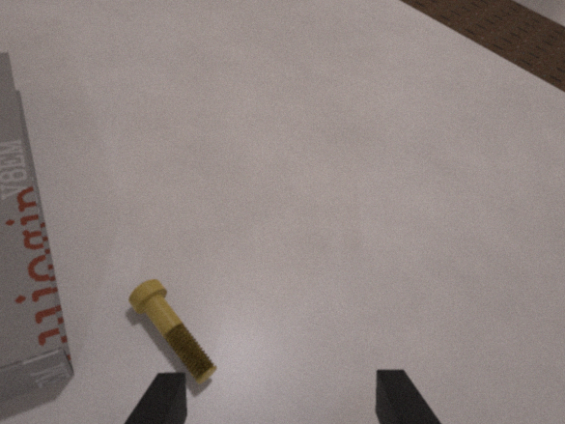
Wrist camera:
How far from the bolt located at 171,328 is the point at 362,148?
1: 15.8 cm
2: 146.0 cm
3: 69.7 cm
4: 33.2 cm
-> 1
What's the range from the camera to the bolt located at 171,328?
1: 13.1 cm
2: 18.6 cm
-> 1
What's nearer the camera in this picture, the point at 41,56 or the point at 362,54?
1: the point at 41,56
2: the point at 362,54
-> 1
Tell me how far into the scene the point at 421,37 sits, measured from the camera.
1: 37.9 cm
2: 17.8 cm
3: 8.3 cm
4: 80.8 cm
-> 1
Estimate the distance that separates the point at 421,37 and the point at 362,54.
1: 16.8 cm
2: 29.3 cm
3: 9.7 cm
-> 3
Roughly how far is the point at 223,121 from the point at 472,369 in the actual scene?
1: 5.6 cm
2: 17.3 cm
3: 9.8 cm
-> 2
